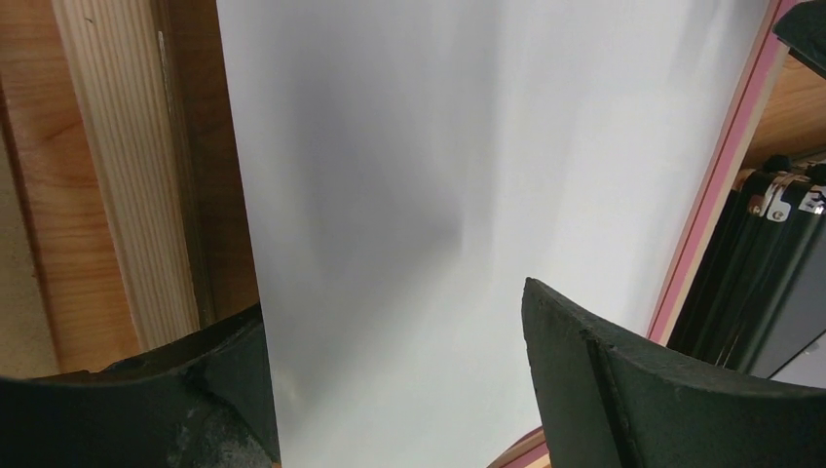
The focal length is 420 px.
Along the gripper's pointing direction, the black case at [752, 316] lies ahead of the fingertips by 7.3 cm.
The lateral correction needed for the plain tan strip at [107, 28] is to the left.
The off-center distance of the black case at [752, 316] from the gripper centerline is 25.2 cm right.
